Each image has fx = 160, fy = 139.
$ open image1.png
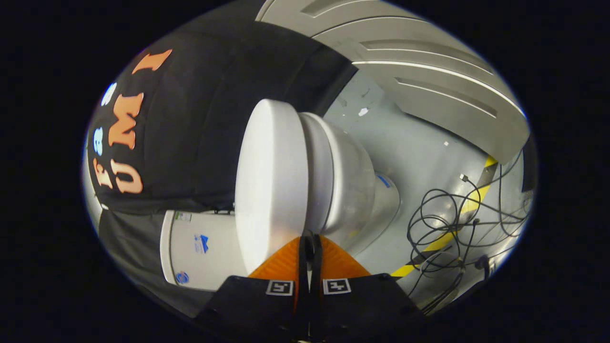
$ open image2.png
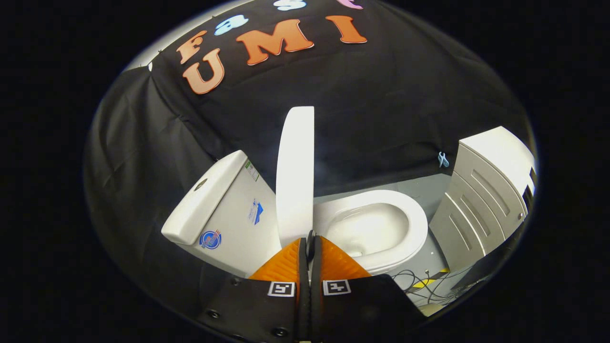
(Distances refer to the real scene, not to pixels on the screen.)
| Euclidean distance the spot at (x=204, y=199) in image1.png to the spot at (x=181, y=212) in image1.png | 28.4 in |
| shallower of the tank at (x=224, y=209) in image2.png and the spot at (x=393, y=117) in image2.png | the tank at (x=224, y=209) in image2.png |
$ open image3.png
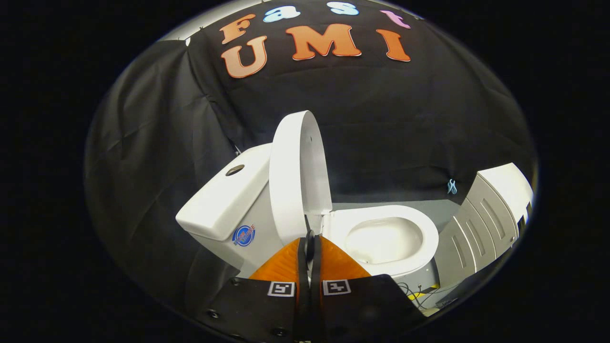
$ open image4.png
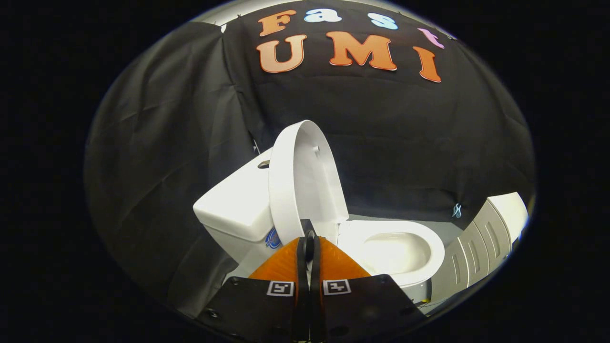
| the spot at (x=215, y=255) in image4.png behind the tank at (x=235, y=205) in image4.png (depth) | 20.2 in |
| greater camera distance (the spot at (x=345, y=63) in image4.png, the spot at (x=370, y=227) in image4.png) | the spot at (x=345, y=63) in image4.png |
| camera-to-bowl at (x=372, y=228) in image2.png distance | 22.1 in |
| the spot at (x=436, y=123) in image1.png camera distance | 12.8 in |
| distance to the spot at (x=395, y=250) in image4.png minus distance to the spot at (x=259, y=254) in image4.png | 12.2 in |
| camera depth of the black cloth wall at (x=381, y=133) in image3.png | 34.6 in |
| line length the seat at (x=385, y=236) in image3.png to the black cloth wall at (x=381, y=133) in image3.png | 27.4 in |
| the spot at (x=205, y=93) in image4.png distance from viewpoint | 24.9 in |
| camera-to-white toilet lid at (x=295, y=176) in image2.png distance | 5.5 in |
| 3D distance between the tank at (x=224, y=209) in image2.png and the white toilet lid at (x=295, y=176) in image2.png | 10.6 in |
